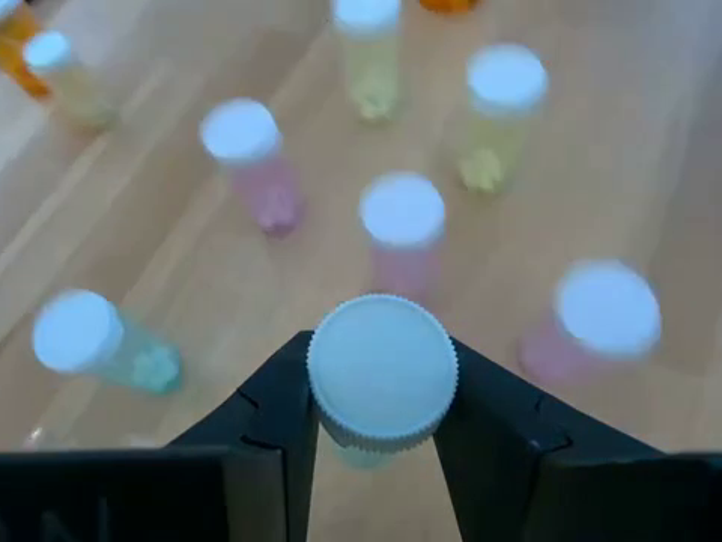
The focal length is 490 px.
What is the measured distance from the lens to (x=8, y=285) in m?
0.28

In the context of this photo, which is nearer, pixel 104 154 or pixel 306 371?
pixel 306 371

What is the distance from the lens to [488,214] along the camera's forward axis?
0.22 m

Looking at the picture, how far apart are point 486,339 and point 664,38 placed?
0.605 ft

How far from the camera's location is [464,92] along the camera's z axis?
252 millimetres

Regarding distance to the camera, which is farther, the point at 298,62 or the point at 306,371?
the point at 298,62

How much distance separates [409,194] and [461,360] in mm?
81

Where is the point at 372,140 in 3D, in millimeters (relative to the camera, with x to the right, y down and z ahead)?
(5, -65, 245)

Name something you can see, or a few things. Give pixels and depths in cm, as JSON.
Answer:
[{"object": "white cap", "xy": [381, 374], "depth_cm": 8.7}]

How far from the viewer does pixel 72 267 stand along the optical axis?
0.28 m

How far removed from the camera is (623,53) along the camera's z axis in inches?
9.95

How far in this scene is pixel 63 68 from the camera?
0.27 meters

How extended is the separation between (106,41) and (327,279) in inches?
11.28

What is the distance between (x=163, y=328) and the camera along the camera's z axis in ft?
0.70

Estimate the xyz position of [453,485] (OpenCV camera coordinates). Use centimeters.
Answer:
(1.6, 3.9, 8.8)

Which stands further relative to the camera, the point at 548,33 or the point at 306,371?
the point at 548,33

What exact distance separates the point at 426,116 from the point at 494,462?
0.21 m

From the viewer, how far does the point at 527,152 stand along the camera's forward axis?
0.23 m
